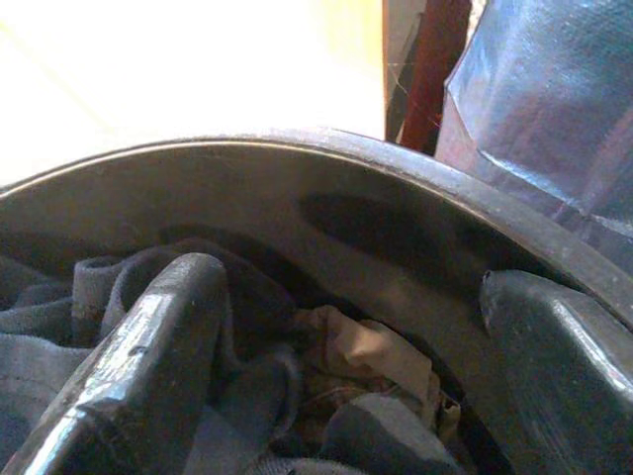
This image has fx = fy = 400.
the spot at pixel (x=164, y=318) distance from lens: 2.8 in
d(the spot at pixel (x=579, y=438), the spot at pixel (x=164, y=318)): 2.8 in
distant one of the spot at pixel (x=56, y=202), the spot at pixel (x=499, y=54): the spot at pixel (x=499, y=54)
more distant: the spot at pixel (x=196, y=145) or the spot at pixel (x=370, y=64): the spot at pixel (x=370, y=64)
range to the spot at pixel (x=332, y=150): 4.7 in
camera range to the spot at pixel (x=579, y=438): 2.6 in
